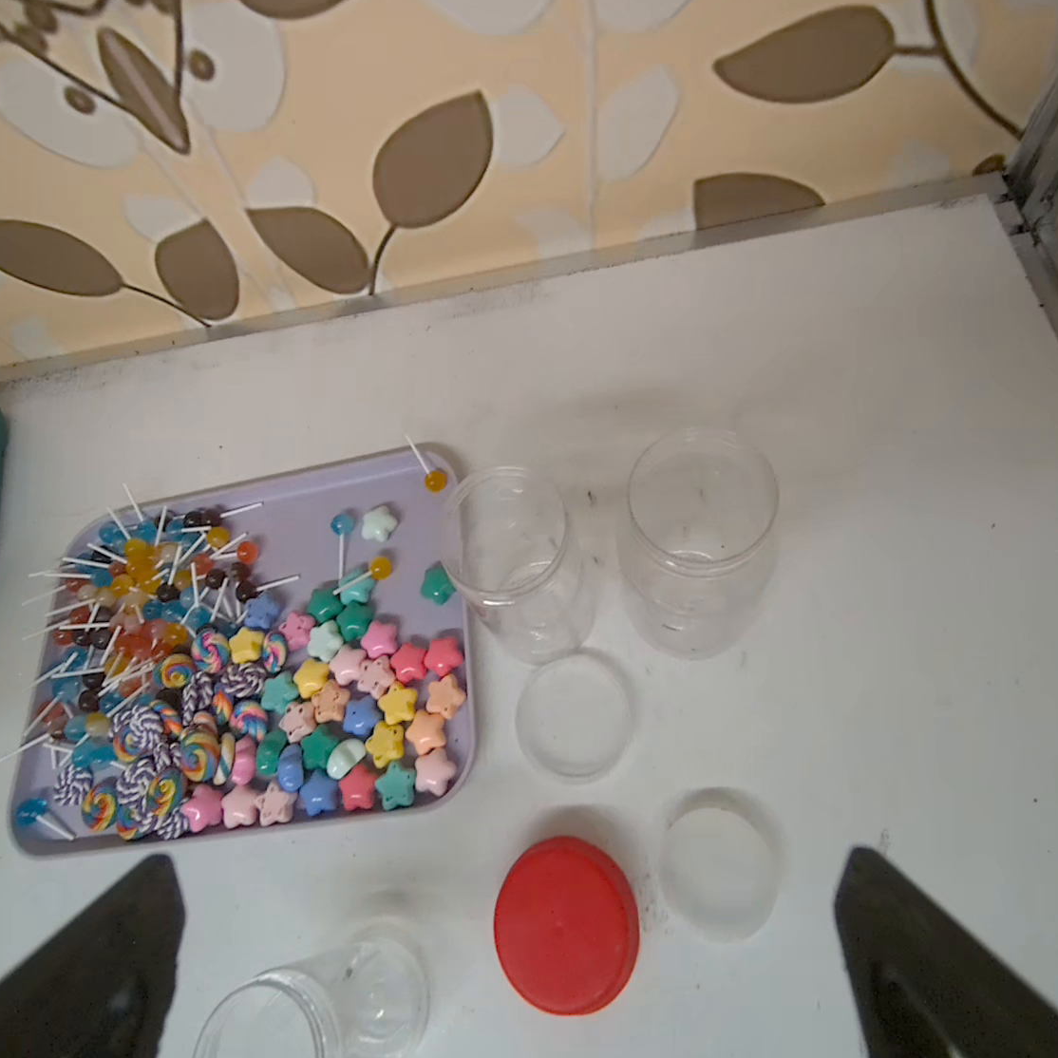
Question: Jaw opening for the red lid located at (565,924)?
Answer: In reality, the red lid located at (565,924) is 69 mm wide.

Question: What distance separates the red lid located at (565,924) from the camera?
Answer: The camera is separated from the red lid located at (565,924) by 301 mm.

